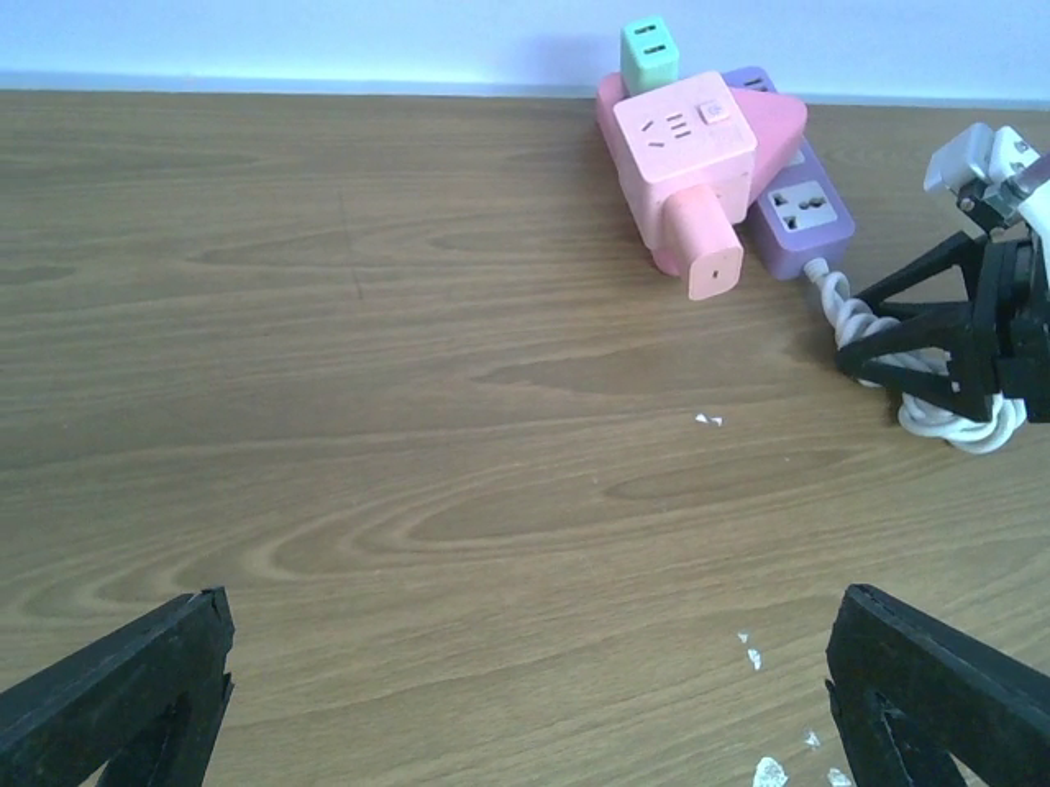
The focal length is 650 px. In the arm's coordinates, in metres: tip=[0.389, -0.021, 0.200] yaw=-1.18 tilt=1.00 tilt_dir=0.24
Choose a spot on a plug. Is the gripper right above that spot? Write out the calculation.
Plug: pixel (647, 48)
Going straight down, the gripper lands at: (420, 722)
Offset right in the picture ≈ 0.098 m
Offset up in the picture ≈ 0.346 m
Picture right, in the arm's axes = (cos(yaw), sin(yaw)) = (cos(-1.18), sin(-1.18)) = (0.381, -0.925)
Picture up, in the arm's axes = (-sin(yaw), cos(yaw)) = (0.925, 0.381)
Move = offset right * picture right + offset up * picture up = 0.098 * (0.381, -0.925) + 0.346 * (0.925, 0.381) = (0.357, 0.041) m
Goal = tip + move = (0.389, -0.021) + (0.357, 0.041) = (0.746, 0.020) m
Distance to move = sqrt(0.357^2 + 0.041^2) = 0.359 m
Lined up (within 0.02 m)? 0.359 >= 0.02, so no
